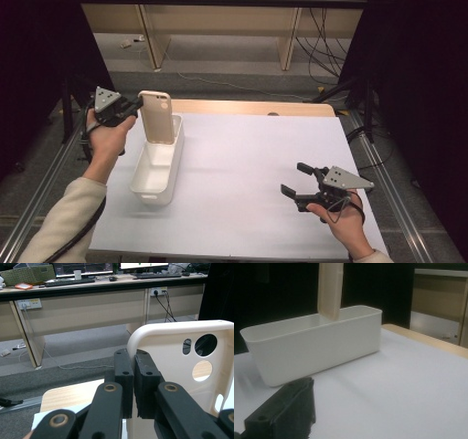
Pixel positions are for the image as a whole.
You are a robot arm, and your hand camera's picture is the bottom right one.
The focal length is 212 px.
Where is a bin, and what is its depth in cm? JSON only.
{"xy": [315, 346], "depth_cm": 40.1}
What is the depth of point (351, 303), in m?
1.17
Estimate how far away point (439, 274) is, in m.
1.58
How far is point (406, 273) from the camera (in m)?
1.39
